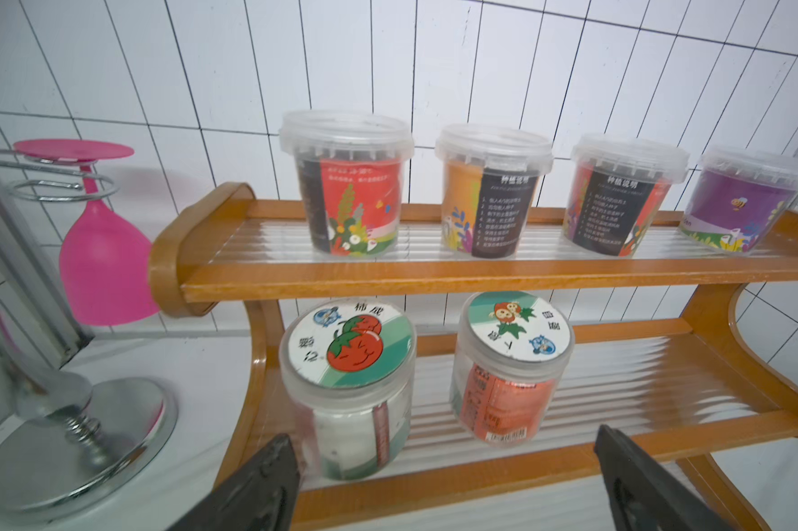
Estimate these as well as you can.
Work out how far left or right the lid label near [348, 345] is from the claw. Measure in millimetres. About 56mm left.
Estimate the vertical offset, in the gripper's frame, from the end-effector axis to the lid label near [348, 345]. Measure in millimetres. Move 34mm down.
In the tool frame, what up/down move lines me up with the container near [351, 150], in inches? The gripper should go 2.8in up.
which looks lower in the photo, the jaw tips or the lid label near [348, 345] The jaw tips are lower in the photo.
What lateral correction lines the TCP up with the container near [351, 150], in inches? Just about 1.6in left.
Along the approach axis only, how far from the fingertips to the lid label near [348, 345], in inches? Approximately 3.3in.
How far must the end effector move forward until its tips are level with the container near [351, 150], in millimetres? Estimated 85mm.
